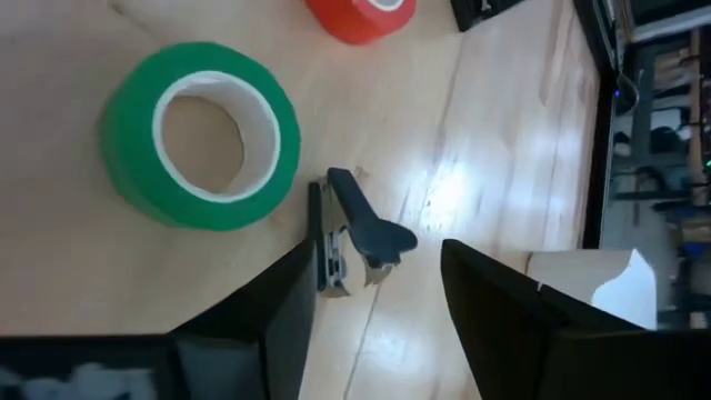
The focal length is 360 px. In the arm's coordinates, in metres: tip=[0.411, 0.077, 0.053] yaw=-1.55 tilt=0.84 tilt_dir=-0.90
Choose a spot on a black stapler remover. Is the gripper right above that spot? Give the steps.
Black stapler remover: pixel (352, 230)
Where the gripper would land: (279, 253)
Gap right in the picture ≈ 0.012 m
Gap up in the picture ≈ 0.010 m
Picture right, in the arm's axes = (cos(yaw), sin(yaw)) = (cos(-1.55), sin(-1.55)) = (0.021, -1.000)
Picture up, in the arm's axes = (-sin(yaw), cos(yaw)) = (1.000, 0.021)
Move = gap right × picture right + gap up × picture up = 0.012 × (0.021, -1.000) + 0.010 × (1.000, 0.021) = (0.010, -0.012) m
Goal = tip + move = (0.411, 0.077) + (0.010, -0.012) = (0.421, 0.065) m
Length of the move = √(0.010² + (-0.012)²) = 0.016 m
Lined up (within 0.02 m)? 0.016 < 0.02, so yes
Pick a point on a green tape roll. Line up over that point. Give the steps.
Green tape roll: pixel (200, 133)
Where the gripper would land: (279, 253)
Gap right in the picture ≈ -0.037 m
Gap up in the picture ≈ 0.046 m
Picture right, in the arm's axes = (cos(yaw), sin(yaw)) = (cos(-1.55), sin(-1.55)) = (0.021, -1.000)
Picture up, in the arm's axes = (-sin(yaw), cos(yaw)) = (1.000, 0.021)
Move = gap right × picture right + gap up × picture up = -0.037 × (0.021, -1.000) + 0.046 × (1.000, 0.021) = (0.045, 0.038) m
Goal = tip + move = (0.411, 0.077) + (0.045, 0.038) = (0.456, 0.115) m
Length of the move = √(0.045² + 0.038²) = 0.059 m
Already lined up (within 0.02 m)? 0.059 ≥ 0.02, so no
